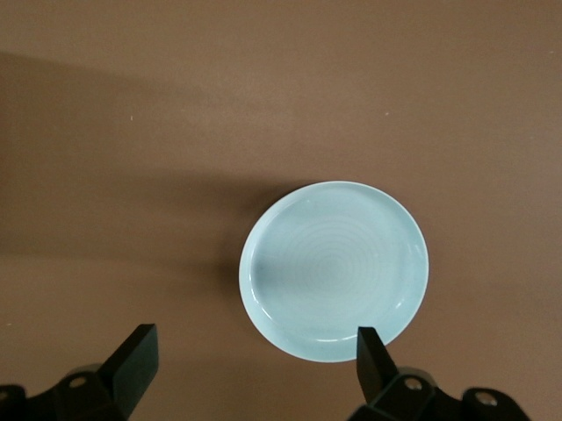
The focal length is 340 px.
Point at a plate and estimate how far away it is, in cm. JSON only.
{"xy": [335, 262], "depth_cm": 34.0}
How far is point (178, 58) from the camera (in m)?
0.30
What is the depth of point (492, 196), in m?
0.34
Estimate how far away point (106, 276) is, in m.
0.34
